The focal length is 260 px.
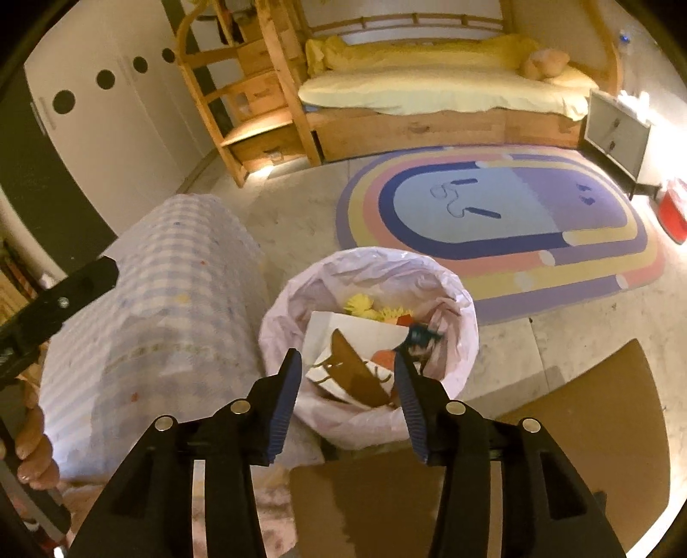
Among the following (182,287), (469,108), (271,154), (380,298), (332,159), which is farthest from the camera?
(271,154)

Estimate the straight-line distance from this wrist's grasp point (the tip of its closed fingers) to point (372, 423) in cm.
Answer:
15.7

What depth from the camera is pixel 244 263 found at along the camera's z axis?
49.0cm

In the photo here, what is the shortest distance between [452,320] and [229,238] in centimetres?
41.0

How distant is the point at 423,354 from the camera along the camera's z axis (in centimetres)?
39.0

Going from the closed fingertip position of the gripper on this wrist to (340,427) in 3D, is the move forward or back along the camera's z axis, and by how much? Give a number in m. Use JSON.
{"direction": "forward", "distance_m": 0.128}

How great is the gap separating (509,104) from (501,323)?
1.057 m

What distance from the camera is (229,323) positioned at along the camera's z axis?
30.0 centimetres

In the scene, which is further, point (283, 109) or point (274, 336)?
point (283, 109)

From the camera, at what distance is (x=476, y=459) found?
0.053 metres

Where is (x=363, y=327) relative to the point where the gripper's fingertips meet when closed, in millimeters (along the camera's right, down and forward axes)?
(23, 17, 276)

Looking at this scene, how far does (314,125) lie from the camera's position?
1013 millimetres

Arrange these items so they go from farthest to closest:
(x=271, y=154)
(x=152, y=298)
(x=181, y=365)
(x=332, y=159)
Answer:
(x=271, y=154) → (x=332, y=159) → (x=152, y=298) → (x=181, y=365)

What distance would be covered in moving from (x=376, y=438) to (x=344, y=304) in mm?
229

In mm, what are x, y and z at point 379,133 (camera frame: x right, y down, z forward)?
(145, -721, 1039)

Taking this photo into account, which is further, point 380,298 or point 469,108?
point 469,108

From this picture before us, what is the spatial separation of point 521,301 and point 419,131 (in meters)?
0.889

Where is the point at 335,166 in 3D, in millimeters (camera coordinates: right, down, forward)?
(-57, -590, 1146)

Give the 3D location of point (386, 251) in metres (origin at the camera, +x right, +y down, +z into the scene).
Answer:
(0.058, -0.061, 0.391)

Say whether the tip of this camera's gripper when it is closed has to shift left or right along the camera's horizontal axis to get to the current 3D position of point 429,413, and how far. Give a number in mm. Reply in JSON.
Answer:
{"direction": "right", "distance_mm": 25}

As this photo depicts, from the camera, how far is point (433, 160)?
1014 mm

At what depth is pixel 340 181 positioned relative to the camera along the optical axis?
3.452ft

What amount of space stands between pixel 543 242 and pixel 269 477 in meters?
0.872

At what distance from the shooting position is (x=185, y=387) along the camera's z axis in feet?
0.599

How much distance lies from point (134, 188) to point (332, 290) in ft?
5.027

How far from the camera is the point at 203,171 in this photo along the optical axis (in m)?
1.743

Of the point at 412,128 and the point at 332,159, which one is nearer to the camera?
the point at 412,128
